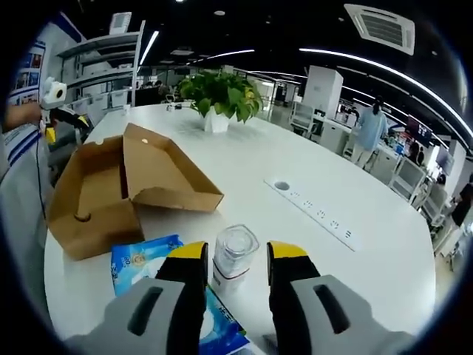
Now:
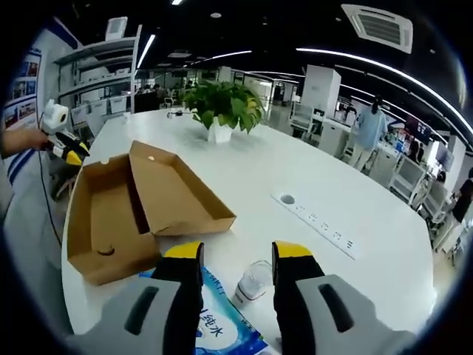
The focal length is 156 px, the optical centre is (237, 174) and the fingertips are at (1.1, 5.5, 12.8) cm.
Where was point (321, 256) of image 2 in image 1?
[316, 244]
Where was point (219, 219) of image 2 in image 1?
[203, 193]
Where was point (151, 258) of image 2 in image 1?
[132, 232]
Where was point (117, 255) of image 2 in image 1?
[94, 223]
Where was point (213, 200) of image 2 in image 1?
[202, 180]
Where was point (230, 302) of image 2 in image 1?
[210, 287]
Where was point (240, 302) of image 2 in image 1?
[218, 285]
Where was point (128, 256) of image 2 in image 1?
[107, 225]
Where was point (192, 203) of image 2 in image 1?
[181, 183]
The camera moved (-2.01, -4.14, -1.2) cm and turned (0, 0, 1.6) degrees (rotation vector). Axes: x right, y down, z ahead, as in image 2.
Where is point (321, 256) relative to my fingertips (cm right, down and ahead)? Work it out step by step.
Match in image 1: (316, 244)
Lens distortion: too large to triangulate
Depth ~ 25.8 cm
Right of the camera ~ 17.4 cm
Down from the camera ~ 16.9 cm
Offset = (right, down, depth) - fingertips = (17.4, 16.9, 25.8) - (1.1, 5.5, 12.8) = (16.3, 11.4, 13.0) cm
Would the fingertips close on that exact spot? no
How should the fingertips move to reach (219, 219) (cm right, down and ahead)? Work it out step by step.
Match in image 1: (203, 193)
Lens distortion: small
With the camera's turn undone = (203, 193) rotated by (0, 0, -1.6) degrees = (204, 194)
Parallax in y = 194 - 219 = -25 px
Pixels from centre = 194 - 174 = 20 px
Depth = (focal length * move down - pixels from centre * move ahead) / parallax = (156 * (-4.14) - 20 * (-1.2)) / (-25) = (-645.84 - (-24)) / (-25) = -621.84 / (-25) = 24.9 cm
Right of the camera ~ -3.0 cm
Down from the camera ~ 7.4 cm
Offset = (right, down, depth) - fingertips = (-3.0, 7.4, 24.9) - (1.1, 5.5, 12.8) = (-4.1, 1.9, 12.1) cm
Would the fingertips close on that exact spot? no
